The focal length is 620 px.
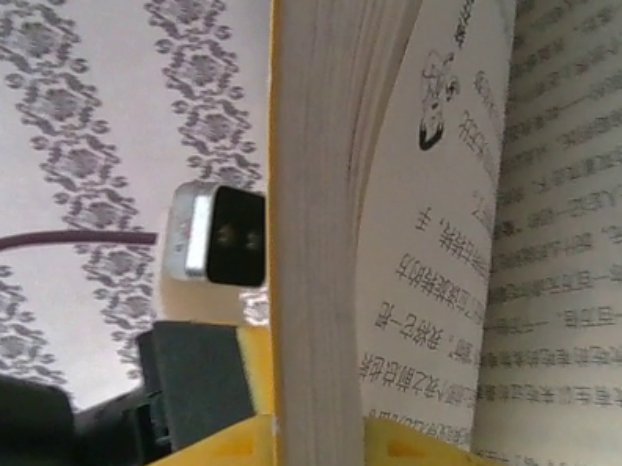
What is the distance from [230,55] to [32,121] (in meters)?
0.189

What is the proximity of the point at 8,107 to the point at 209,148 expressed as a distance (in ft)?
0.604

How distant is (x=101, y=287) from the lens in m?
0.658

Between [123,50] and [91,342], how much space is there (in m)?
0.324

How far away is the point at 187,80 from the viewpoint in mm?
581

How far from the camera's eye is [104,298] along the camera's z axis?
66.6 cm

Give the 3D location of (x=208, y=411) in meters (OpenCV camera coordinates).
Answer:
(-0.029, 0.050, 0.175)

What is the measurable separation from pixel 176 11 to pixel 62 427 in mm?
405

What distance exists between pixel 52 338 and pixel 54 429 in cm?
45.3

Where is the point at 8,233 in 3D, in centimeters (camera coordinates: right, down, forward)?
(-29.2, 0.0, 59.7)

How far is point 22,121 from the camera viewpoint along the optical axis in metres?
0.553

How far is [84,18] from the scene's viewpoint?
52.8 centimetres

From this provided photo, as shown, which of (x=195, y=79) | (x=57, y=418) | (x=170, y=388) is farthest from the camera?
(x=195, y=79)

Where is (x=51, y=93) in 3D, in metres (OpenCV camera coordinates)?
(-0.232, -0.125, 0.549)

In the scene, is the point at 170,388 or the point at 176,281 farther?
the point at 176,281

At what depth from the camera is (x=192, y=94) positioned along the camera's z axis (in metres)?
0.589

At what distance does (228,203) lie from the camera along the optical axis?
0.870 ft

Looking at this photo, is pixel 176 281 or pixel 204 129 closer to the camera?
pixel 176 281

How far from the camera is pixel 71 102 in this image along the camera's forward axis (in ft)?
1.831

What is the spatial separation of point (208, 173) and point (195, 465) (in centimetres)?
57.0

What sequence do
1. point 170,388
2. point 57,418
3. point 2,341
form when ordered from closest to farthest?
point 170,388 → point 57,418 → point 2,341

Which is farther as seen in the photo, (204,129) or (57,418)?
(204,129)

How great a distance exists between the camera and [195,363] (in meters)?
0.181
